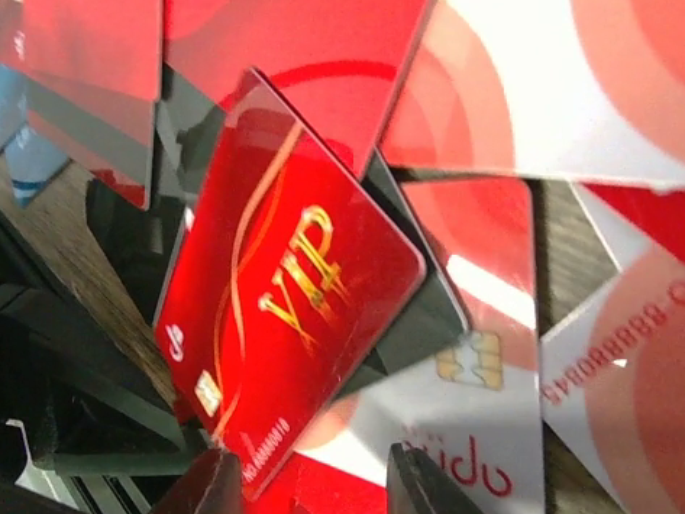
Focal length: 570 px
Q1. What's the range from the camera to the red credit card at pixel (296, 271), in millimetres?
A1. Approx. 107 millimeters

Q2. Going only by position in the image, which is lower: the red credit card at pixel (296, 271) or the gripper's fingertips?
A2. The gripper's fingertips

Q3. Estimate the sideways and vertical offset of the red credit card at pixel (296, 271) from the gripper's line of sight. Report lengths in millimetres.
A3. 3 millimeters left / 27 millimeters up

